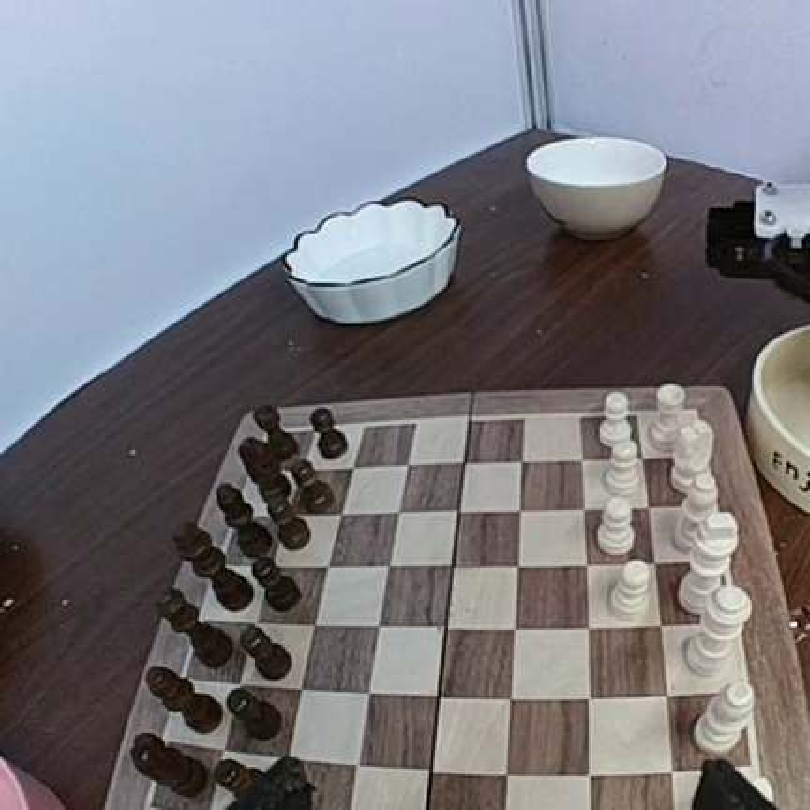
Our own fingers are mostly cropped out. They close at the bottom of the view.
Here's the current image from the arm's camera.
- the cream bowl at pixel [602, 192] left-right relation to gripper: Right.
- the cream bowl at pixel [602, 192] forward separation from the jaw tips along the gripper's axis: 43.2 centimetres.
- Vertical direction from the gripper axis to the cream bowl at pixel [602, 192] in wrist view: Up.
